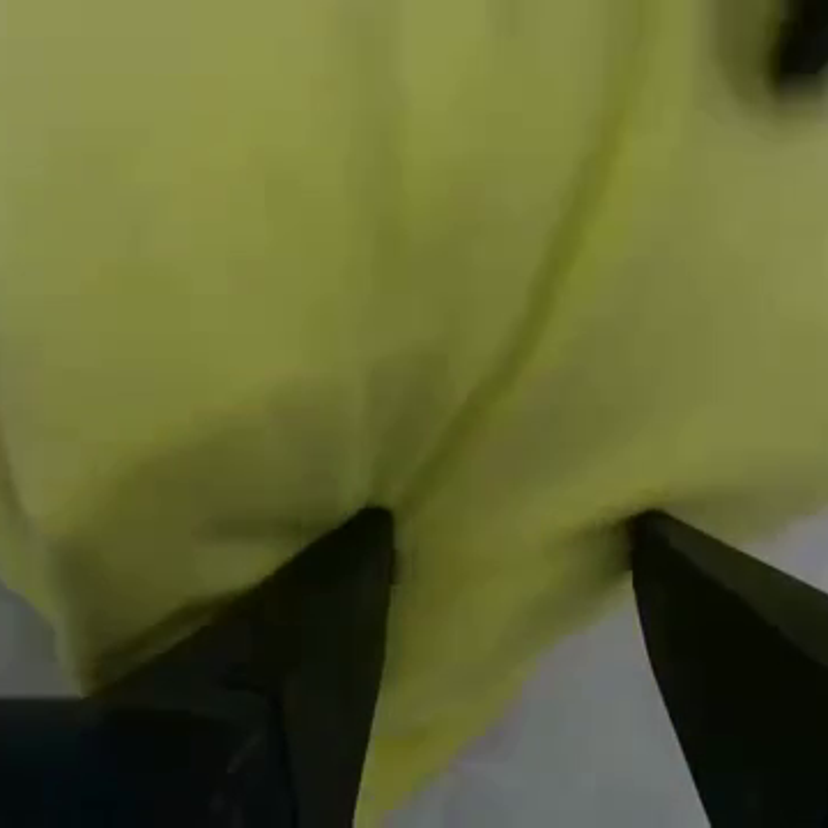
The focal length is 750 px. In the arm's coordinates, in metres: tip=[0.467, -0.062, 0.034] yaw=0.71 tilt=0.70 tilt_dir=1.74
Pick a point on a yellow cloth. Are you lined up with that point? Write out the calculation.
Yellow cloth: pixel (403, 300)
Spot straight below the gripper: (499, 553)
Error right in the picture: about -0.018 m
Error up in the picture: about 0.038 m
Picture right, in the arm's axes = (cos(yaw), sin(yaw)) = (cos(0.71), sin(0.71)) = (0.758, 0.652)
Picture up, in the arm's axes = (-sin(yaw), cos(yaw)) = (-0.652, 0.758)
Move = error right * picture right + error up * picture up = -0.018 * (0.758, 0.652) + 0.038 * (-0.652, 0.758) = (-0.038, 0.017) m
New position = tip + move = (0.467, -0.062) + (-0.038, 0.017) = (0.429, -0.045) m
Distance to move = sqrt((-0.038)^2 + 0.017^2) = 0.042 m
Lined up (within 0.02 m)? 0.042 >= 0.02, so no
